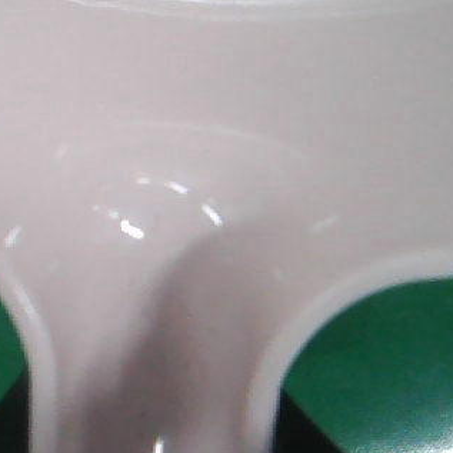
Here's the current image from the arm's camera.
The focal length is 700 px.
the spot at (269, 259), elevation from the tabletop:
3 centimeters
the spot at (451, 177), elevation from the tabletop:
2 centimeters
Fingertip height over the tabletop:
6 centimeters
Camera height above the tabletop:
14 centimeters
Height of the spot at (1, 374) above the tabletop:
0 centimeters
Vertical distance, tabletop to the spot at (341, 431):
0 centimeters
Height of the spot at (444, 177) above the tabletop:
2 centimeters
